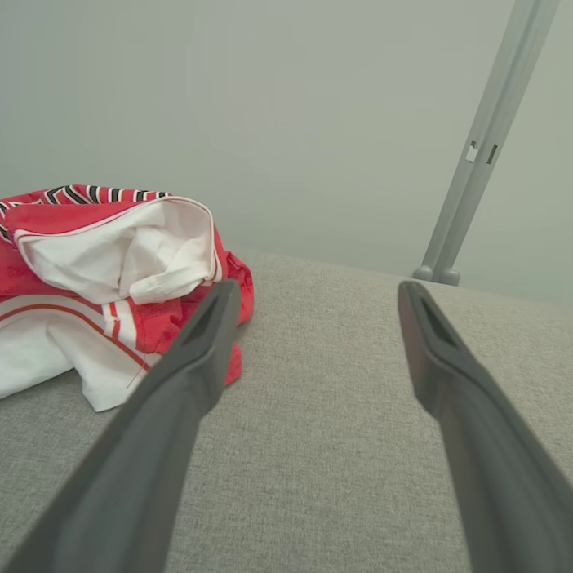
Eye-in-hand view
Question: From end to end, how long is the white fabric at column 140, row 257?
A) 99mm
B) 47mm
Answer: A

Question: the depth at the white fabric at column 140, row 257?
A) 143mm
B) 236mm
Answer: B

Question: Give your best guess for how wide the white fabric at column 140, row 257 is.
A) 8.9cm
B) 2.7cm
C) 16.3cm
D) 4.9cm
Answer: D

